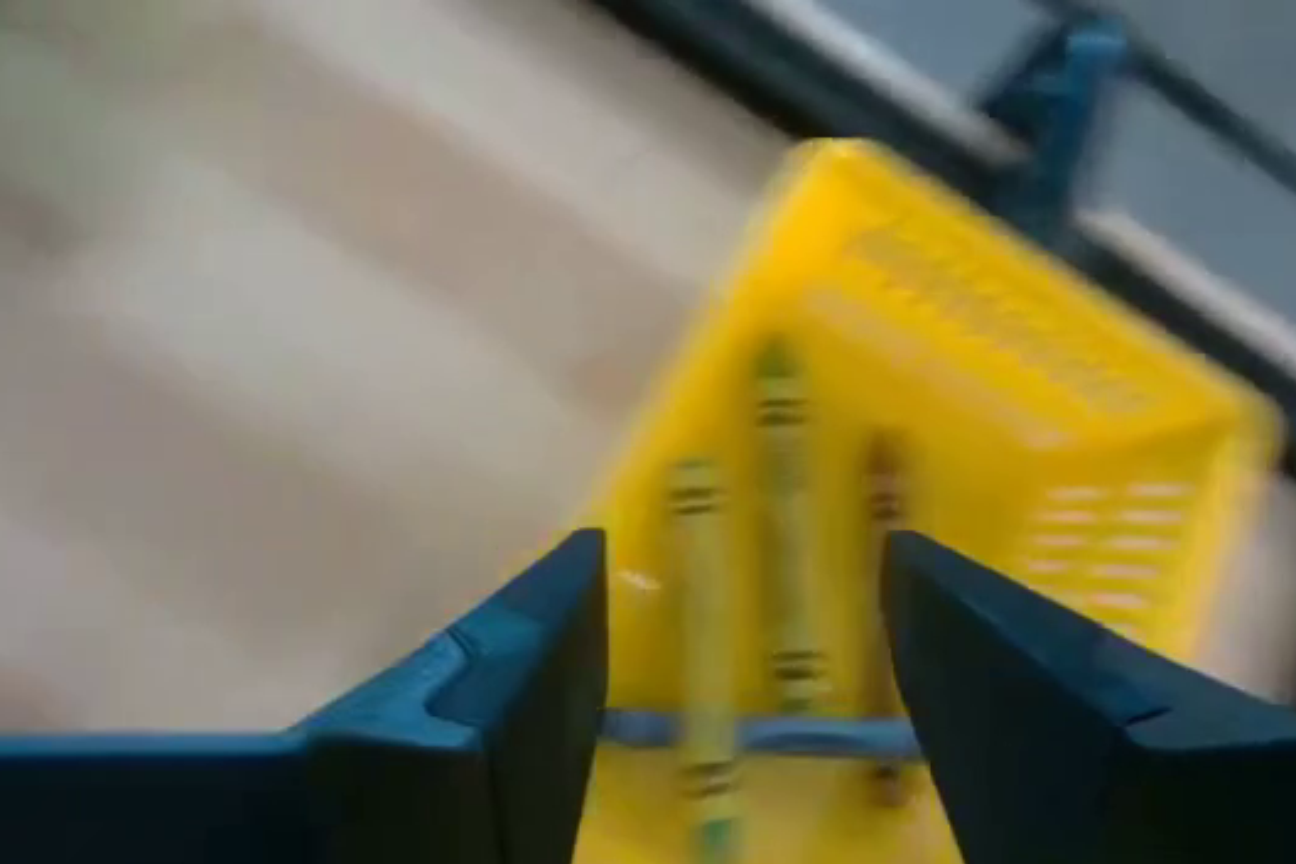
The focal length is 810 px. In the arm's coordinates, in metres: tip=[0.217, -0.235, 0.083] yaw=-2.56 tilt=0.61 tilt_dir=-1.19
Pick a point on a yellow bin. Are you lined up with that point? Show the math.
Yellow bin: pixel (1091, 445)
Spot straight below the gripper: (691, 601)
Error right in the picture ≈ 0.098 m
Error up in the picture ≈ 0.038 m
Picture right, in the arm's axes = (cos(yaw), sin(yaw)) = (cos(-2.56), sin(-2.56)) = (-0.836, -0.549)
Picture up, in the arm's axes = (-sin(yaw), cos(yaw)) = (0.549, -0.836)
Move = error right × picture right + error up × picture up = 0.098 × (-0.836, -0.549) + 0.038 × (0.549, -0.836) = (-0.061, -0.086) m
Target = tip + move = (0.217, -0.235) + (-0.061, -0.086) = (0.156, -0.321) m
Distance to move = √((-0.061)² + (-0.086)²) = 0.105 m
Lined up (within 0.02 m)? 0.105 ≥ 0.02, so no
